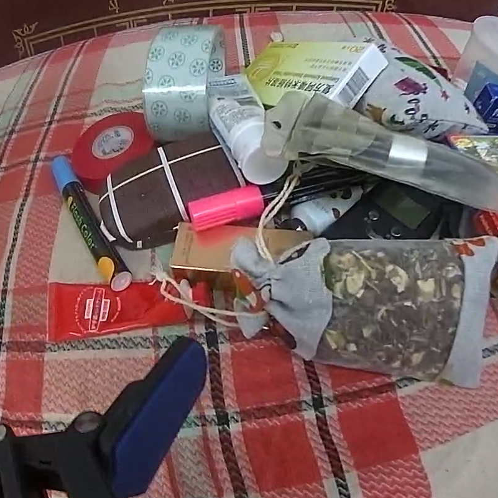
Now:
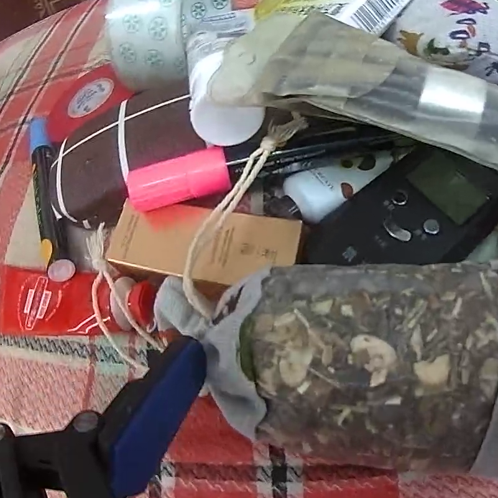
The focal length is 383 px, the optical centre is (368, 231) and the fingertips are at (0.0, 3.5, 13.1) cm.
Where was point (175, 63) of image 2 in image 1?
[199, 120]
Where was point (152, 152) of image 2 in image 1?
[198, 188]
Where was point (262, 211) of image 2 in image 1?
[280, 229]
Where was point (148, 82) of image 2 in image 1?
[173, 133]
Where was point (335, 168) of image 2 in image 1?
[327, 198]
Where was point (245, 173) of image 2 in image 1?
[273, 203]
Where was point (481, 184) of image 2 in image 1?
[424, 204]
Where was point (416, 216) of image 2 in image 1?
[385, 226]
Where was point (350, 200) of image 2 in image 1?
[340, 219]
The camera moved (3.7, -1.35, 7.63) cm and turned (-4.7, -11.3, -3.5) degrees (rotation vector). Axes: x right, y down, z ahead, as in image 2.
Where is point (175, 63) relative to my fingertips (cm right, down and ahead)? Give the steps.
Same point in image 1: (199, 120)
Lens distortion: too large to triangulate
Depth by eye: about 16.1 cm
Right of the camera: about -9.7 cm
Down from the camera: about -8.4 cm
Offset = (right, down, depth) - fingertips = (-9.7, -8.4, 16.1) - (0.0, 3.5, 13.1) = (-9.7, -11.9, 3.0) cm
Would the fingertips close on that exact spot? no
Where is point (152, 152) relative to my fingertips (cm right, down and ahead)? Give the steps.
Same point in image 1: (198, 188)
Lens distortion: too large to triangulate
Depth by eye: about 13.8 cm
Right of the camera: about -8.9 cm
Down from the camera: about -3.3 cm
Offset = (right, down, depth) - fingertips = (-8.9, -3.3, 13.8) - (0.0, 3.5, 13.1) = (-8.9, -6.8, 0.7) cm
Would the fingertips close on that exact spot? no
